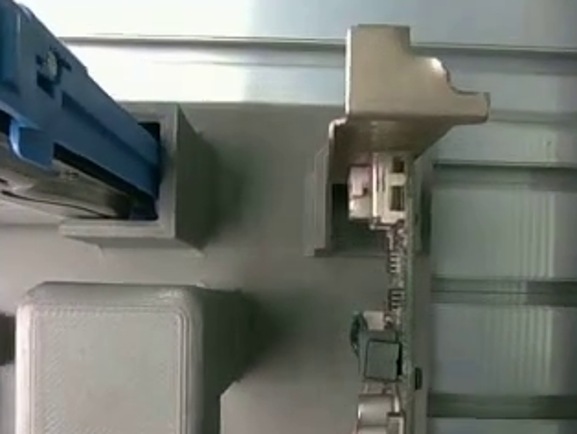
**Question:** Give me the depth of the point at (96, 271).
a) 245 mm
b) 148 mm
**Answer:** a)

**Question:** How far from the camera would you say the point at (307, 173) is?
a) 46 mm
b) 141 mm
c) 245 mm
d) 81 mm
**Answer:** c)

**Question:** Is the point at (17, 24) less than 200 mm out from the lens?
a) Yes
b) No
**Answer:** a)

